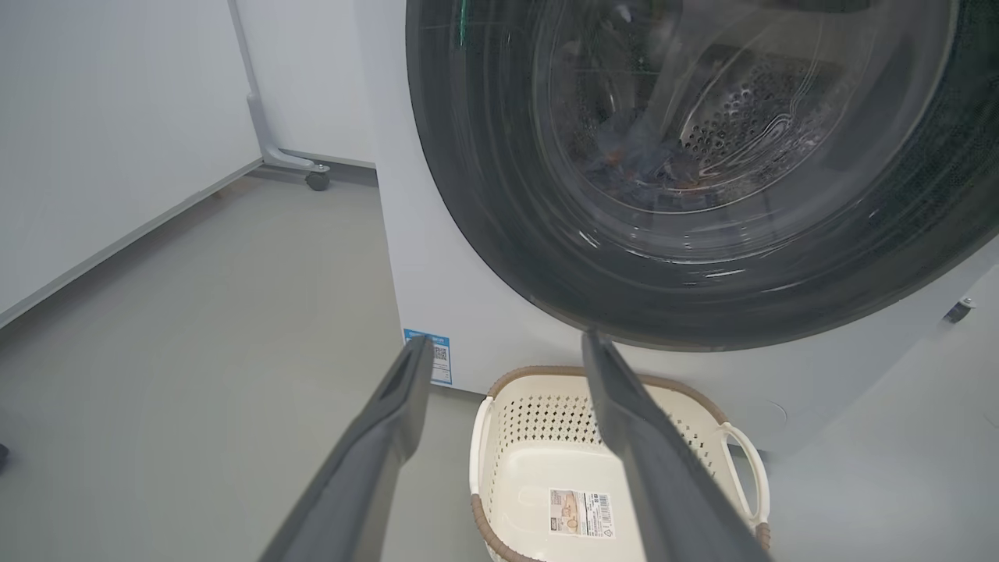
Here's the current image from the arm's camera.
Q: Quick one: depth of the barcode sticker near column 581, row 512?
[a] 0.150 metres
[b] 0.476 metres
[c] 0.267 metres
[d] 0.084 metres
A: [b] 0.476 metres
Q: Distance of the big white front-loading washing machine near column 761, row 182 from the lens?
[a] 0.644 metres
[b] 0.358 metres
[c] 0.200 metres
A: [b] 0.358 metres
Q: How long would a straight line from the big white front-loading washing machine near column 761, row 182 to the barcode sticker near column 581, row 512 be?
[a] 3.025 metres
[b] 0.818 metres
[c] 0.426 metres
[d] 1.573 metres
A: [c] 0.426 metres
